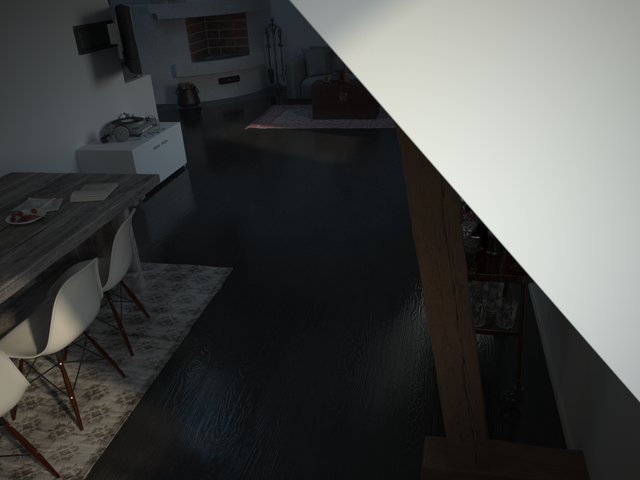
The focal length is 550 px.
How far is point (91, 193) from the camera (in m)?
3.351
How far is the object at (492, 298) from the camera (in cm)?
267.5
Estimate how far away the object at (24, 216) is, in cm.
304.4
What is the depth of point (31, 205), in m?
3.242
